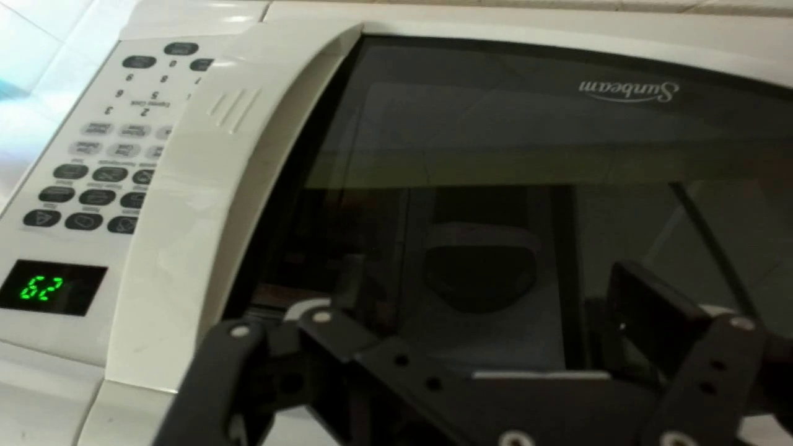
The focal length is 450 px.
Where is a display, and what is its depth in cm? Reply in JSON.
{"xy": [48, 287], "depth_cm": 17.1}
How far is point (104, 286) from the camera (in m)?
0.169
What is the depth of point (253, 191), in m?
0.169
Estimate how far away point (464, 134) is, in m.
0.211
